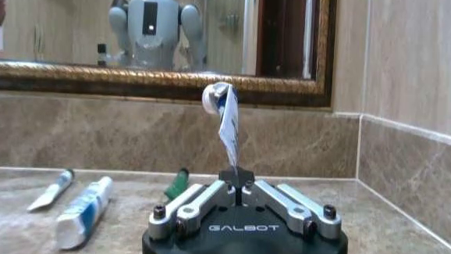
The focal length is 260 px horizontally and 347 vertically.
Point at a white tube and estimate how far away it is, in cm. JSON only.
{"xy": [76, 223], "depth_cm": 32.8}
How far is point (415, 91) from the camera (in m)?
0.484
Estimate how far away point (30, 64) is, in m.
0.548
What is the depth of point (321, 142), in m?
0.624
